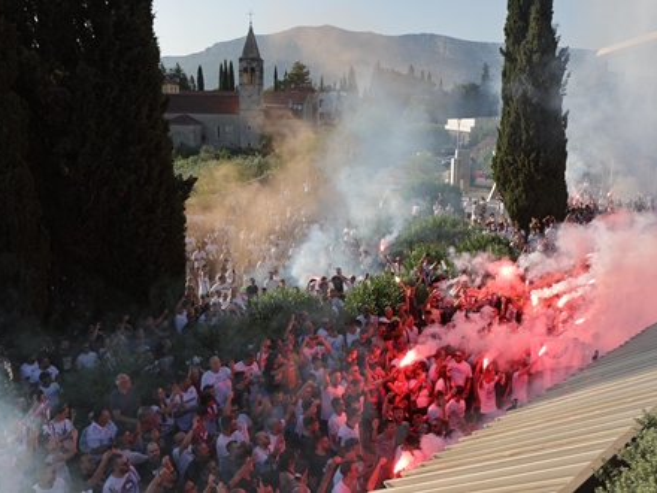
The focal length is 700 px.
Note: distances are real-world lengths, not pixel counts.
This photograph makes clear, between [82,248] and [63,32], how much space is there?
8.95 feet

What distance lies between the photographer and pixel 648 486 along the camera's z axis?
299 cm

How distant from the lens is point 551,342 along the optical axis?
8.34m

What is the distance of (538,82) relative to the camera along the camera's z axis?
16.5 m

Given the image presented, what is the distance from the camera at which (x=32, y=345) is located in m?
8.31

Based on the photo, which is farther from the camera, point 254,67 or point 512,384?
point 254,67

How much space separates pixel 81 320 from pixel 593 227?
11556 mm

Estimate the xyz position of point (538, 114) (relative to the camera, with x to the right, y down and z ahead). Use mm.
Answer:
(5096, -3216, 16680)

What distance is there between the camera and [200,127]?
59.2m

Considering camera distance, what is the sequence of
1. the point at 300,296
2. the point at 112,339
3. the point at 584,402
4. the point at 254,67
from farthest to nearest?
the point at 254,67, the point at 300,296, the point at 112,339, the point at 584,402

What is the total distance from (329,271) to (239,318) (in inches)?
208

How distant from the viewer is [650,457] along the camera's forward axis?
322 cm

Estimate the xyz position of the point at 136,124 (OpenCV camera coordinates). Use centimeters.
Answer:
(-245, -156, 925)

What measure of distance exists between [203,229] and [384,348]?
11.5m

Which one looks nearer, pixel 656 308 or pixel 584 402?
pixel 584 402

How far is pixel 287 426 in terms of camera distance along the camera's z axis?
7.32m

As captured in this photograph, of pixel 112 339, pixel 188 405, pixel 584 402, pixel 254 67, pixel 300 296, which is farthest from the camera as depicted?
pixel 254 67

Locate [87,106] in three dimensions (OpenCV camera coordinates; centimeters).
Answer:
(-296, -172, 894)

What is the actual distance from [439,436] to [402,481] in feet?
8.44

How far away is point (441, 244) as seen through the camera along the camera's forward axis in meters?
15.2

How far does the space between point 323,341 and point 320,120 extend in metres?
65.8

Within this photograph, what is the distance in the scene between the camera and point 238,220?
835 inches

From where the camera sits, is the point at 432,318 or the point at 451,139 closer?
the point at 432,318
